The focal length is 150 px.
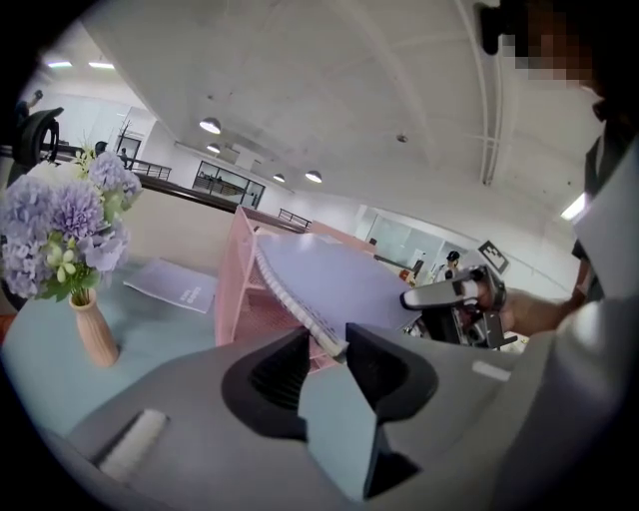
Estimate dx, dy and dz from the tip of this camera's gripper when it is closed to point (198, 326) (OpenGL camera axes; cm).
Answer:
(-29.6, -12.2, -16.0)

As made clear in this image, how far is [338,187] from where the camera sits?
200.23 inches

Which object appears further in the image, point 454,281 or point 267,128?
point 267,128

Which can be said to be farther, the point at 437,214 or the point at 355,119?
the point at 437,214

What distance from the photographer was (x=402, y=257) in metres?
4.886

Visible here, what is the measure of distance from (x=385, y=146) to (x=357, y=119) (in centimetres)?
104.5

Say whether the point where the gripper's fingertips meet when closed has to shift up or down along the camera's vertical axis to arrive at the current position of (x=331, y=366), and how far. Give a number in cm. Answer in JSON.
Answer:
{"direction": "down", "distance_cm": 25.4}

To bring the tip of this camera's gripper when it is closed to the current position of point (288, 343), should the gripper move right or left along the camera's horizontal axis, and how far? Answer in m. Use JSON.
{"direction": "left", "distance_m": 0.028}

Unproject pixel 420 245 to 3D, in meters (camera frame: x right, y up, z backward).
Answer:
(3.405, 0.250, -4.573)

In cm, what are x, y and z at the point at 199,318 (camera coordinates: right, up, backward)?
(-30.1, -16.5, -29.0)

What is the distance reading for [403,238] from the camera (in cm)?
498.4

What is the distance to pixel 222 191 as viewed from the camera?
5.597m

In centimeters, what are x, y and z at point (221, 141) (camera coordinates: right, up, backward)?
(-391.7, 435.6, -438.6)

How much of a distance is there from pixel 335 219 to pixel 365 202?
1425mm

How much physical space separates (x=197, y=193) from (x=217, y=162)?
23.607 ft

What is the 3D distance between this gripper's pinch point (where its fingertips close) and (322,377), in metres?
0.314

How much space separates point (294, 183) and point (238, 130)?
3158 millimetres

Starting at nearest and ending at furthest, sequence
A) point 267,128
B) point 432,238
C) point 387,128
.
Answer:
point 387,128 < point 267,128 < point 432,238

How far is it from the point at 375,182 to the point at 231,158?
5706 millimetres

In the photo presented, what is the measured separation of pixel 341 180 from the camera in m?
4.984

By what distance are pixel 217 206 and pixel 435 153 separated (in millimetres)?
4313

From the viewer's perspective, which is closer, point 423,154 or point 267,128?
point 423,154

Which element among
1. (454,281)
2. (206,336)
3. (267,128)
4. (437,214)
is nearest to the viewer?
(454,281)

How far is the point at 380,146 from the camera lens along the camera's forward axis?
332.1cm

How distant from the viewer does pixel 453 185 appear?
2.760 m

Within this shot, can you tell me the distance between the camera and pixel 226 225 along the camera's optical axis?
48.9 centimetres

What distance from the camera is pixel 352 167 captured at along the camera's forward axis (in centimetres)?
467.0
